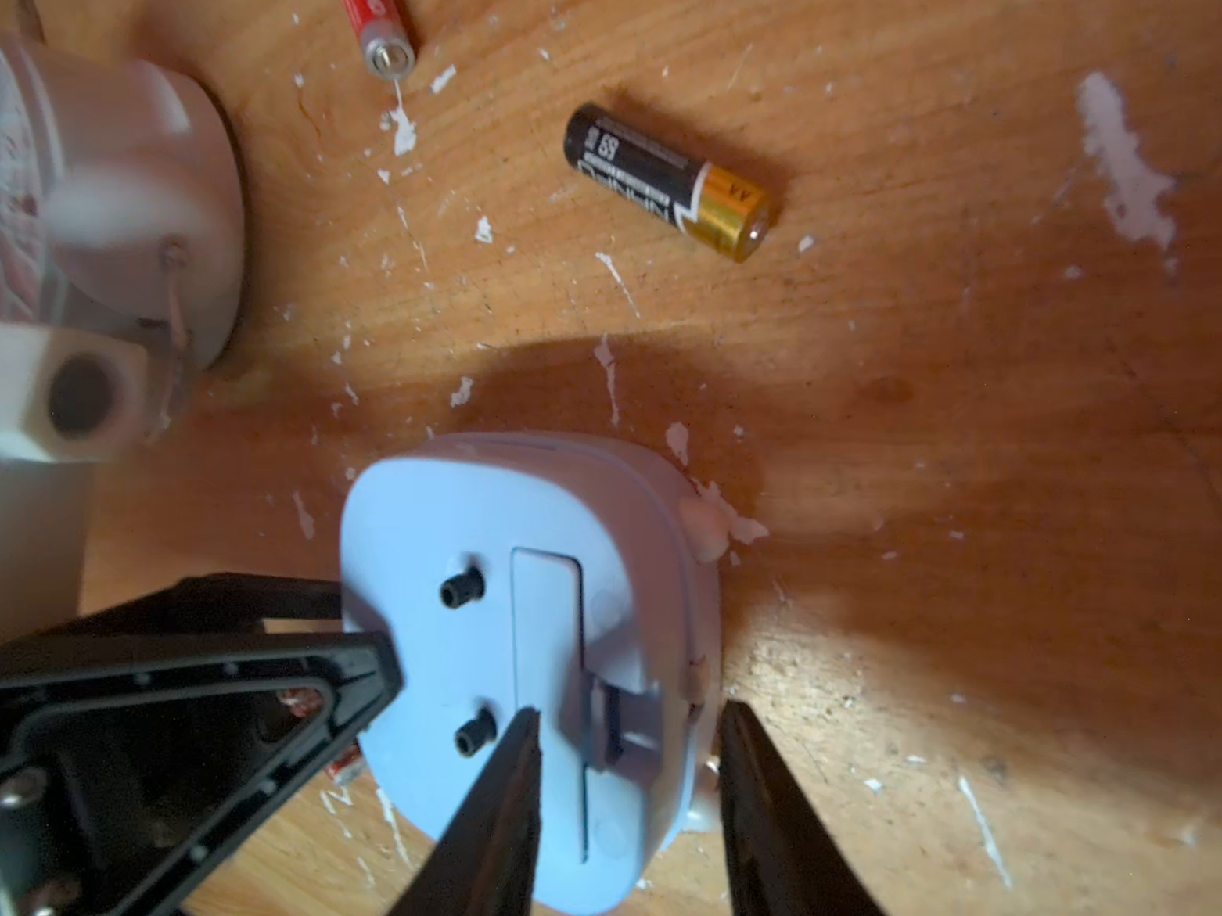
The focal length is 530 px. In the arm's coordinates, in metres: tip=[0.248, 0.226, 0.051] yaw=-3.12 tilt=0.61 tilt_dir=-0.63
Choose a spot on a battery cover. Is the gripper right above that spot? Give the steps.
Battery cover: at (546, 619)
Going straight down, the gripper lands at: (644, 728)
Gap right in the image ~ -0.020 m
Gap up in the image ~ 0.016 m
Image right, in the arm's axes = (cos(yaw), sin(yaw)) = (cos(-3.12), sin(-3.12)) = (-1.000, -0.022)
Image up, in the arm's axes = (-sin(yaw), cos(yaw)) = (0.022, -1.000)
Move = gap right * image right + gap up * image up = -0.020 * (-1.000, -0.022) + 0.016 * (0.022, -1.000) = (0.020, -0.016) m
New position = tip + move = (0.248, 0.226) + (0.020, -0.016) = (0.268, 0.210) m
Length of the move = sqrt(0.020**2 + (-0.016)**2) = 0.026 m
Lined up (within 0.02 m)? 0.026 >= 0.02, so no
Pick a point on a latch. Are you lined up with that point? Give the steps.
Latch: at (617, 722)
Going straight down, the gripper lands at: (644, 728)
Gap right in the image ~ -0.005 m
Gap up in the image ~ 0.000 m
Image right, in the arm's axes = (cos(yaw), sin(yaw)) = (cos(-3.12), sin(-3.12)) = (-1.000, -0.022)
Image up, in the arm's axes = (-sin(yaw), cos(yaw)) = (0.022, -1.000)
Move = gap right * image right + gap up * image up = -0.005 * (-1.000, -0.022) + 0.000 * (0.022, -1.000) = (0.005, 0.000) m
New position = tip + move = (0.248, 0.226) + (0.005, 0.000) = (0.253, 0.226) m
Length of the move = sqrt(0.005**2 + 0.000**2) = 0.005 m
Lined up (within 0.02 m)? 0.005 < 0.02, so yes
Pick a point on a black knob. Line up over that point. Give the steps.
Black knob: at (475, 740)
Going straight down, the gripper lands at: (644, 728)
Gap right in the image ~ -0.034 m
Gap up in the image ~ -0.008 m
Image right, in the arm's axes = (cos(yaw), sin(yaw)) = (cos(-3.12), sin(-3.12)) = (-1.000, -0.022)
Image up, in the arm's axes = (-sin(yaw), cos(yaw)) = (0.022, -1.000)
Move = gap right * image right + gap up * image up = -0.034 * (-1.000, -0.022) + (-0.008) * (0.022, -1.000) = (0.034, 0.009) m
New position = tip + move = (0.248, 0.226) + (0.034, 0.009) = (0.282, 0.235) m
Length of the move = sqrt(0.034**2 + 0.009**2) = 0.035 m
Lined up already (within 0.02 m)? 0.035 >= 0.02, so no
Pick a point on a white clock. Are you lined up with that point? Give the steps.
White clock: at (130, 195)
Going straight down, the gripper lands at: (644, 728)
Gap right in the image ~ -0.177 m
Gap up in the image ~ 0.110 m
Image right, in the arm's axes = (cos(yaw), sin(yaw)) = (cos(-3.12), sin(-3.12)) = (-1.000, -0.022)
Image up, in the arm's axes = (-sin(yaw), cos(yaw)) = (0.022, -1.000)
Move = gap right * image right + gap up * image up = -0.177 * (-1.000, -0.022) + 0.110 * (0.022, -1.000) = (0.179, -0.106) m
New position = tip + move = (0.248, 0.226) + (0.179, -0.106) = (0.427, 0.120) m
Length of the move = sqrt(0.179**2 + (-0.106)**2) = 0.208 m
Lined up (within 0.02 m)? 0.208 >= 0.02, so no
